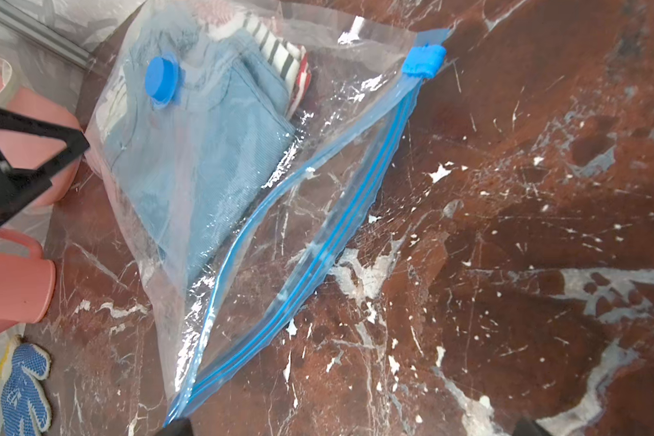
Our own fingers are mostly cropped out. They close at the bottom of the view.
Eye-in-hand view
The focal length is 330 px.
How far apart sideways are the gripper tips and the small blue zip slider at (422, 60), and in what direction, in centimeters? 4.3 cm to the right, roughly.
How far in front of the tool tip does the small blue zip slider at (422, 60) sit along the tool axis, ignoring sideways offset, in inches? About 6.3 in along the axis.
